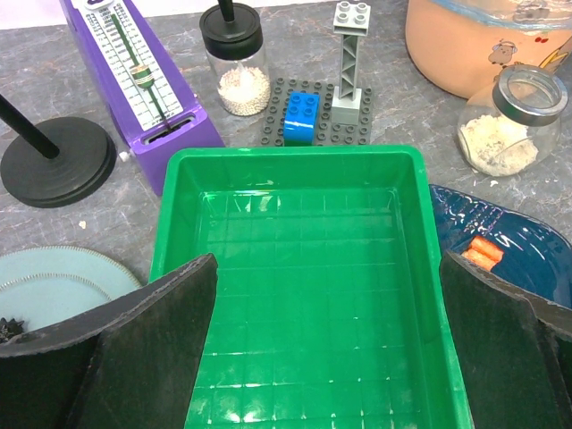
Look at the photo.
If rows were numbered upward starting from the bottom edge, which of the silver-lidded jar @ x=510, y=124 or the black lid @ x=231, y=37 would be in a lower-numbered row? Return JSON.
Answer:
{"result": "the silver-lidded jar"}
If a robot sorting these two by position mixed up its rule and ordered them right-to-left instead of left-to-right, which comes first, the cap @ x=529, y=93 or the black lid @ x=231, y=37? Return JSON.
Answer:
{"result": "the cap"}
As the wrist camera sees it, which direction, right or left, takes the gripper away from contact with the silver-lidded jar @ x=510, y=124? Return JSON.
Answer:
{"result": "left"}
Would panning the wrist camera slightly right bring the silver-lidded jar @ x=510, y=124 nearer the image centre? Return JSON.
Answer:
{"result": "yes"}
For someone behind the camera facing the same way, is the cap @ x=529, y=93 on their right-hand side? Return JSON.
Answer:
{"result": "yes"}
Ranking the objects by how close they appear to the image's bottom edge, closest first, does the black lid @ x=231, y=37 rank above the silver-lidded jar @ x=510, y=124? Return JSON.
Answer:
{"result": "no"}
